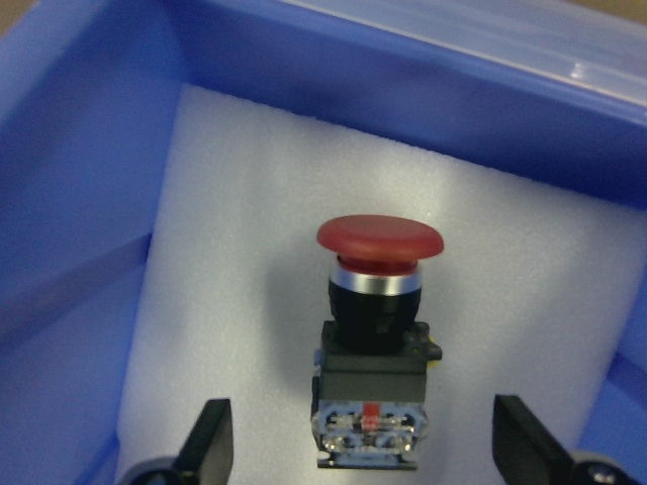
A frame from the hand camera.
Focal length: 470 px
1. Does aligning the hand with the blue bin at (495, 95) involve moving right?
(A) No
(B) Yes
B
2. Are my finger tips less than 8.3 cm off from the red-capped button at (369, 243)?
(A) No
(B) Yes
B
